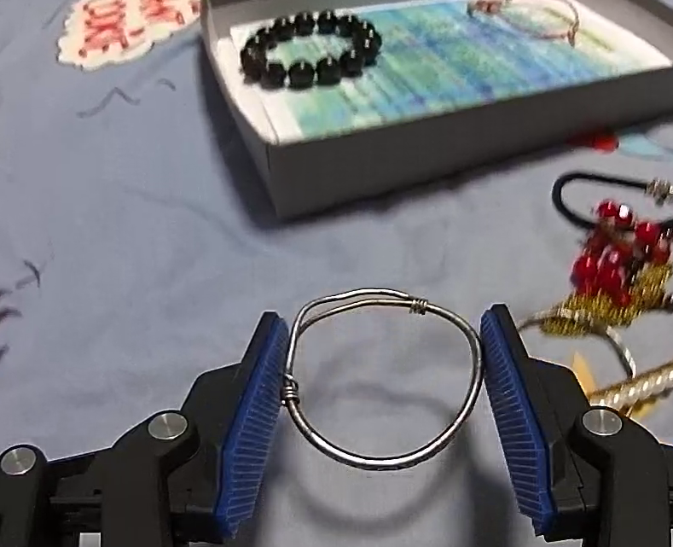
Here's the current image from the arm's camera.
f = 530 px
> Work out whether the surface at (263, 224) or the surface at (617, 424) is the more distant one.
[1] the surface at (263, 224) [2] the surface at (617, 424)
1
> Q: distance between the surface at (272, 1) and the surface at (116, 340)?
[1] 25.1 cm [2] 41.0 cm
1
> Compared with the surface at (173, 473), is the surface at (536, 216) closer to the camera?
[1] Yes [2] No
2
> please estimate depth for the surface at (272, 1)
[1] 45.4 cm [2] 31.0 cm
2
> Let me know whether the surface at (436, 270) is farther from the camera than 8 cm.
[1] No [2] Yes
2
